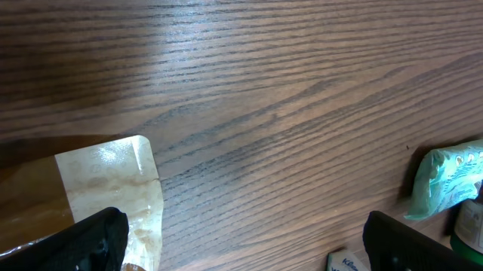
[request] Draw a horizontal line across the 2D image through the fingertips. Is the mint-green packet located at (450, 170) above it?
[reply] yes
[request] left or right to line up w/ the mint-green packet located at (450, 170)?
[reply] right
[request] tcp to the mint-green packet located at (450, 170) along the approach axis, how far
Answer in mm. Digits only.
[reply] 118
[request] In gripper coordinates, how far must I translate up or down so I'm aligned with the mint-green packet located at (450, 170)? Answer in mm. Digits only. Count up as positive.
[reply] -56
